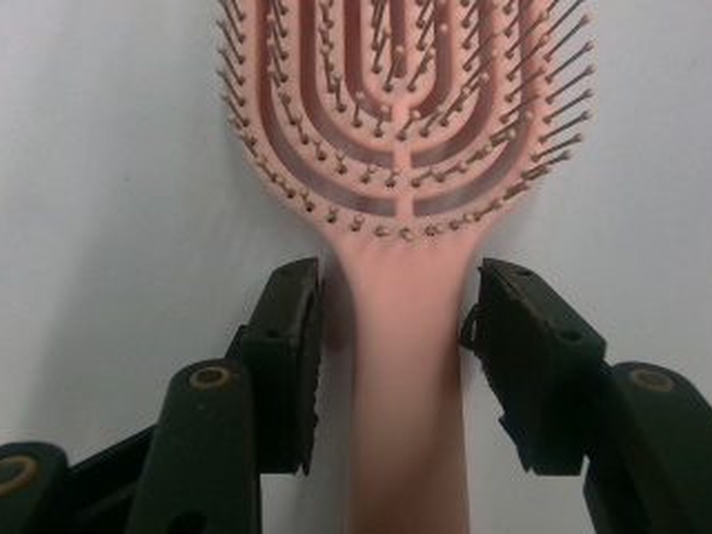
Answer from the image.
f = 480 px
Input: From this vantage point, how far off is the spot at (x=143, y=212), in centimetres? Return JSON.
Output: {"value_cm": 11.6}
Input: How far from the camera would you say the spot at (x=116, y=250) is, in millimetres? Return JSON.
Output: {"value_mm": 116}
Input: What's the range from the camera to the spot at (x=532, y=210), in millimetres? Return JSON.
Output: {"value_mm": 116}
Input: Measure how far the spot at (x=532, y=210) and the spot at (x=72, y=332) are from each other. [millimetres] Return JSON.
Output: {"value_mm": 115}
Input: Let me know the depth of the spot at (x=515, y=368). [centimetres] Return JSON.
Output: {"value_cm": 7.9}
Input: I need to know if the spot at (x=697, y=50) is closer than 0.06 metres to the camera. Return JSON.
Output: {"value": false}
